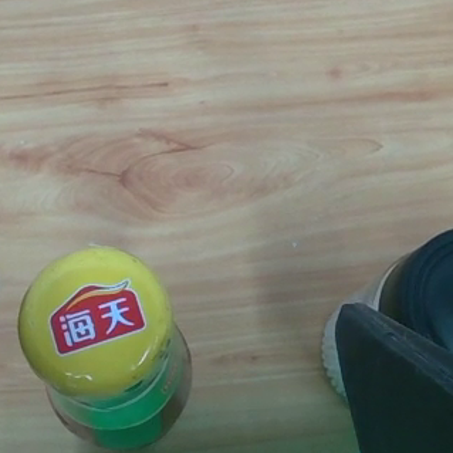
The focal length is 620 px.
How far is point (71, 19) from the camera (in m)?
0.381
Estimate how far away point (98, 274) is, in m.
0.131
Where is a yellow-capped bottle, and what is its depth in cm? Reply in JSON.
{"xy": [102, 340], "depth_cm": 12.7}
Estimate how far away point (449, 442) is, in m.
0.095
